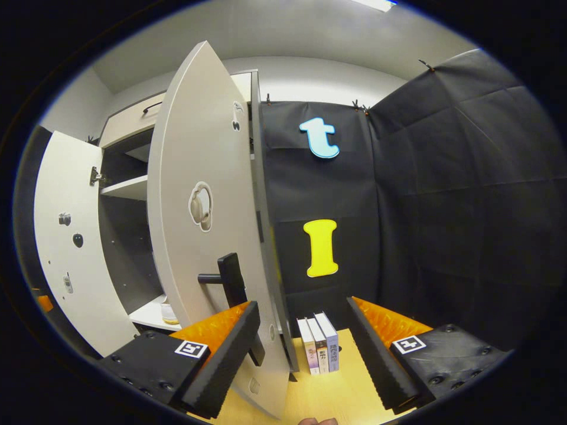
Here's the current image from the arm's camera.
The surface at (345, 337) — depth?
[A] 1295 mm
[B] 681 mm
B
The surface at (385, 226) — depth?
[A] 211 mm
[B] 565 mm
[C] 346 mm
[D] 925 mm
D
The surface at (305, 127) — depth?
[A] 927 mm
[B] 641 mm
A
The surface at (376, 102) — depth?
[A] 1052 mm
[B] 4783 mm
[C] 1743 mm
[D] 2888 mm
A
